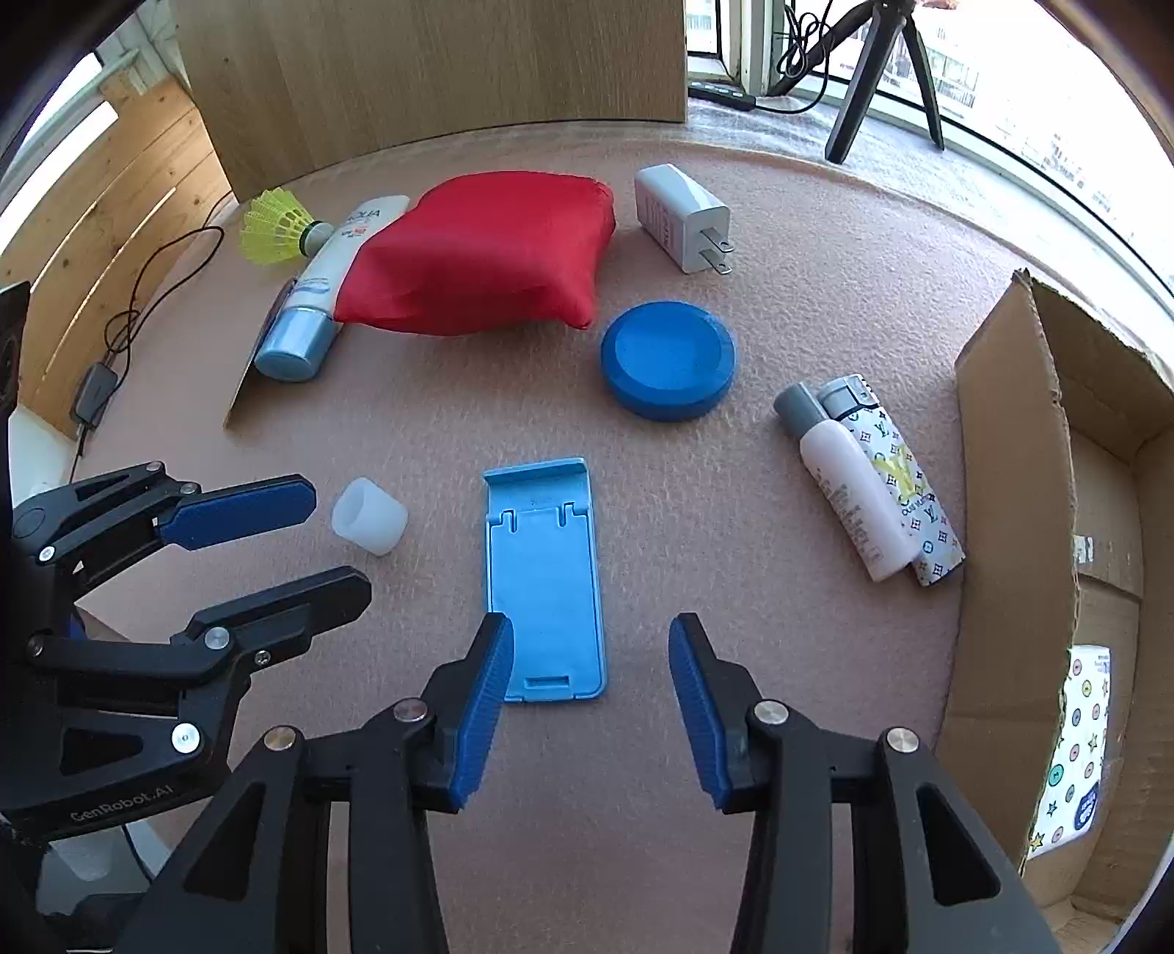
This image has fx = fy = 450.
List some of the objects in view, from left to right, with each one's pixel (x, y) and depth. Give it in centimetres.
yellow shuttlecock: [276, 227], 20.8 cm
small white bottle: [299, 338], 17.5 cm
white plastic cap: [364, 515], 13.3 cm
red fabric pouch: [479, 252], 13.6 cm
blue round container: [662, 361], 15.2 cm
white power adapter: [687, 221], 15.3 cm
small white bottle: [845, 475], 12.6 cm
patterned lighter: [849, 400], 14.1 cm

